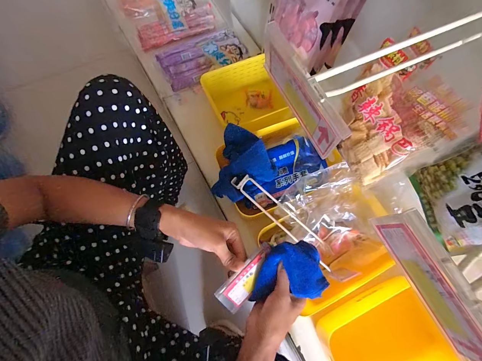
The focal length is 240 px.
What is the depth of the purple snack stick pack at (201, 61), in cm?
80.7
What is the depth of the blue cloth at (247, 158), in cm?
57.5
